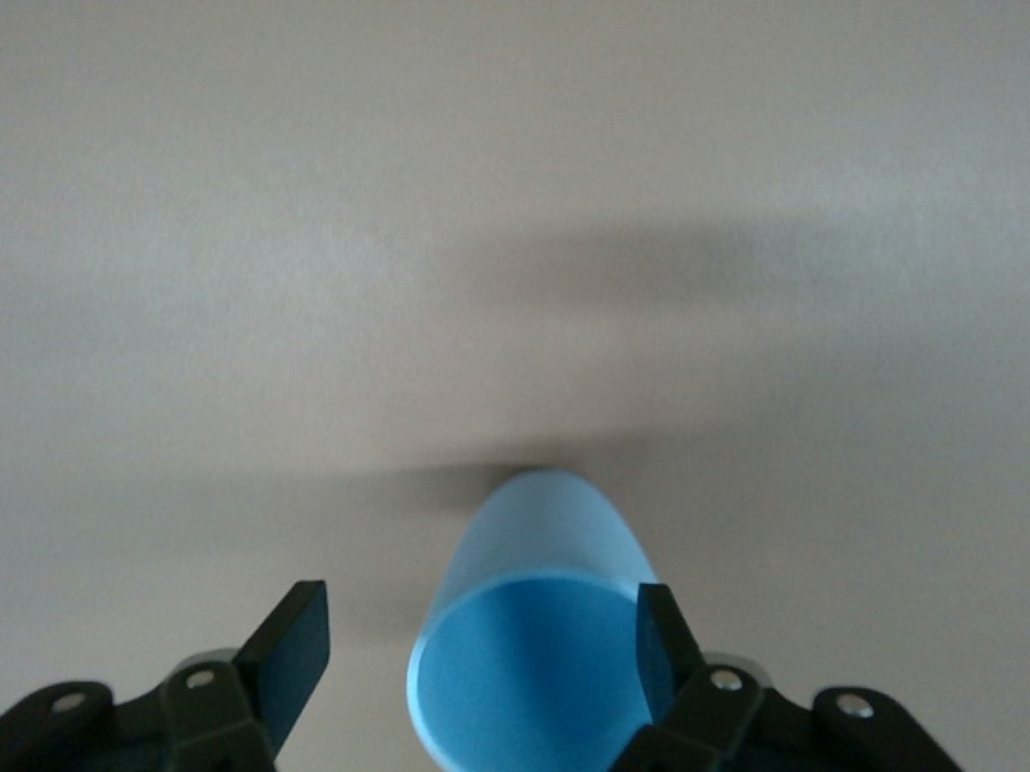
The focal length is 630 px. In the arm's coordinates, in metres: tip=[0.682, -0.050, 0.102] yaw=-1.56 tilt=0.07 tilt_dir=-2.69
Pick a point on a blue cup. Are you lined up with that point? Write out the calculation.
Blue cup: pixel (523, 682)
Spot straight below the gripper: (487, 516)
Gap right in the picture ≈ 0.013 m
Gap up in the picture ≈ -0.040 m
Picture right, in the arm's axes = (cos(yaw), sin(yaw)) = (cos(-1.56), sin(-1.56)) = (0.011, -1.000)
Picture up, in the arm's axes = (-sin(yaw), cos(yaw)) = (1.000, 0.011)
Move = gap right · picture right + gap up · picture up = 0.013 · (0.011, -1.000) + (-0.040) · (1.000, 0.011) = (-0.040, -0.013) m
Goal = tip + move = (0.682, -0.050) + (-0.040, -0.013) = (0.642, -0.063) m
Length of the move = √((-0.040)² + (-0.013)²) = 0.042 m
Lined up (within 0.02 m)? 0.042 ≥ 0.02, so no
